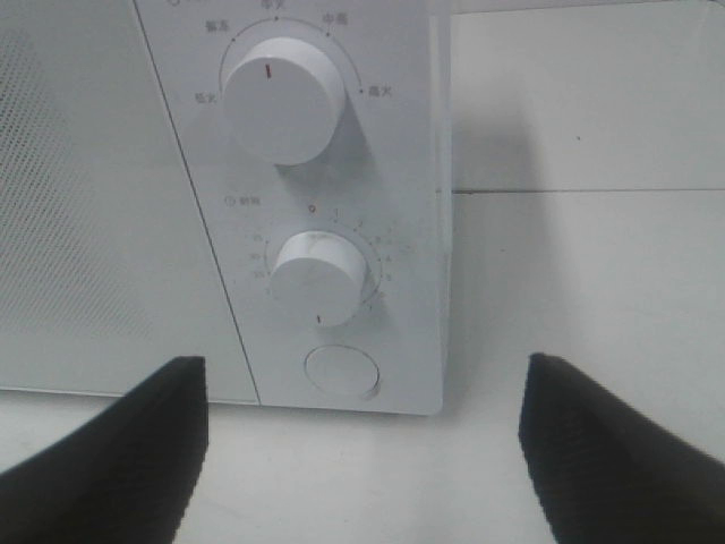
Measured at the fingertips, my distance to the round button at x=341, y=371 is 15.6cm.
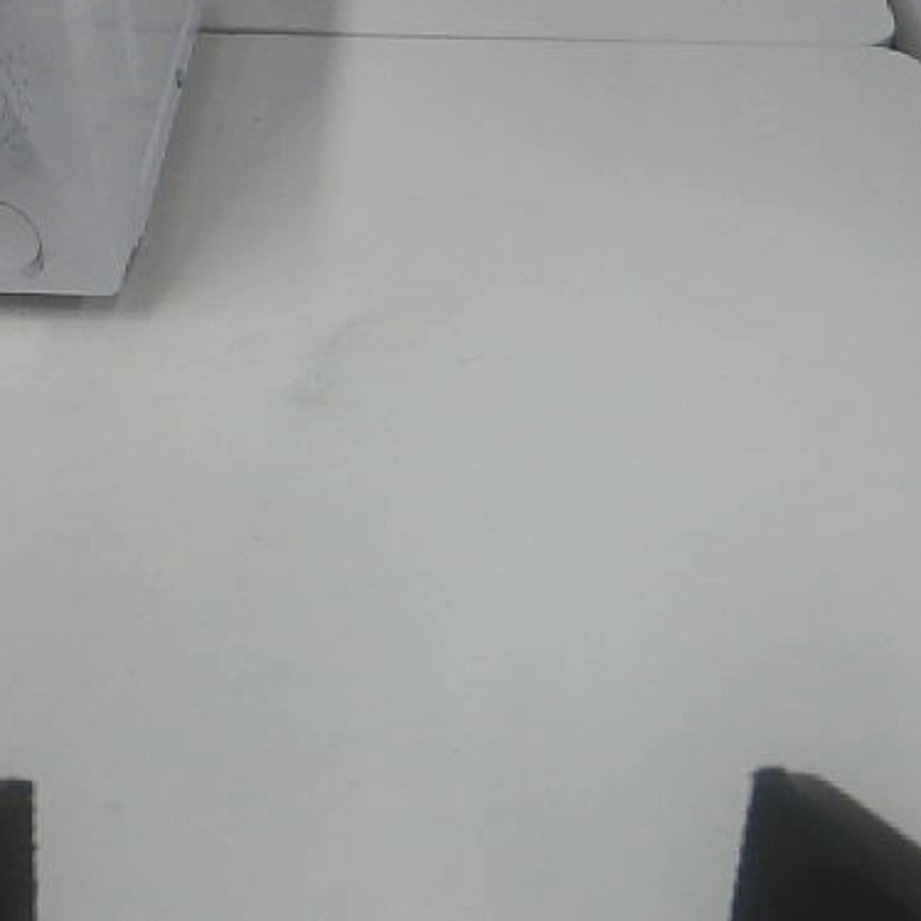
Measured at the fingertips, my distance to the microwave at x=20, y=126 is 40.8cm.
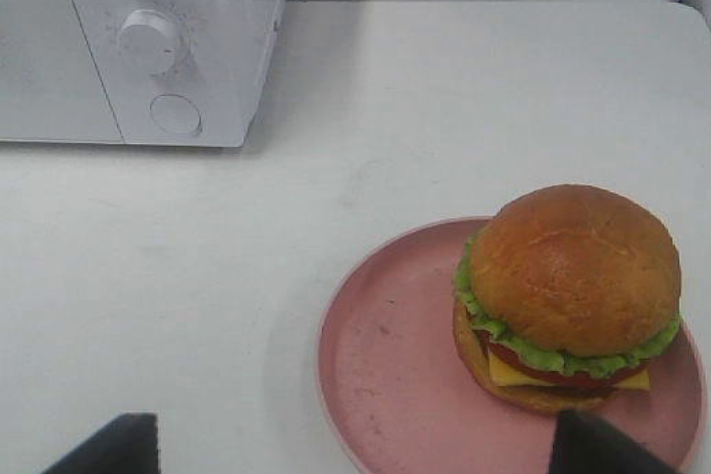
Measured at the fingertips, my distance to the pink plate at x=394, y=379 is 28.8cm.
